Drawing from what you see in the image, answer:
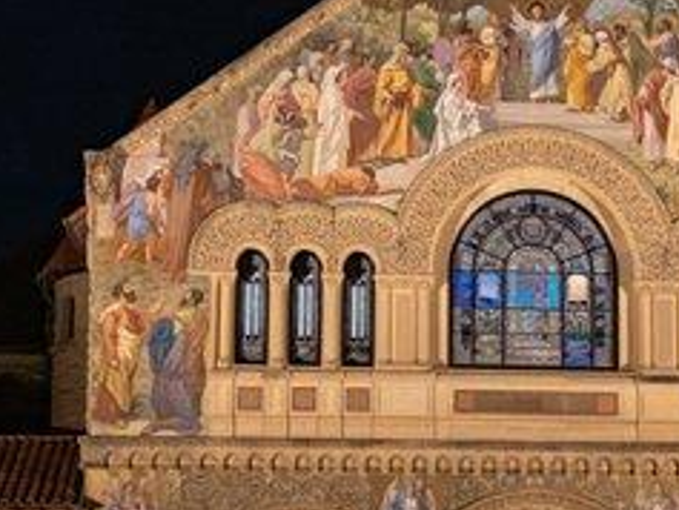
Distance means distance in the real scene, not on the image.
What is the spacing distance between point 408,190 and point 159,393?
5.01 metres

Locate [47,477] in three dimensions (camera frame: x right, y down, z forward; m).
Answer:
(-4.57, 3.49, 36.18)

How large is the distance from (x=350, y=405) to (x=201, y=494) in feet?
8.72

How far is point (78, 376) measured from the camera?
4720cm

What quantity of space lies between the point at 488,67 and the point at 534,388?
5191 mm

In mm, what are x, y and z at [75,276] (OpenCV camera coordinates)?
(-5491, 452, 48214)

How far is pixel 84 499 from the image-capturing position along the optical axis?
35059mm

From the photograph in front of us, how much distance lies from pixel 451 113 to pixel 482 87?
0.66 meters

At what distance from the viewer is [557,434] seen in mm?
35556

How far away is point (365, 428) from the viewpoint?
35.4 meters

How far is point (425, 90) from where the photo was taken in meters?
36.3

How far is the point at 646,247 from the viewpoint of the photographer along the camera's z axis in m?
35.9

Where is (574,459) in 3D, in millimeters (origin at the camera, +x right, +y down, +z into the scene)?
(3647, 3188, 35250)

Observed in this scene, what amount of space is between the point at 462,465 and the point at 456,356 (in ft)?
6.08

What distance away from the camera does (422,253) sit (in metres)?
35.7

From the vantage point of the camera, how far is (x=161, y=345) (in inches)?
1396

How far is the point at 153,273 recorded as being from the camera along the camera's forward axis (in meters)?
35.7

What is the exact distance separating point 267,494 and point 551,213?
6.40 meters
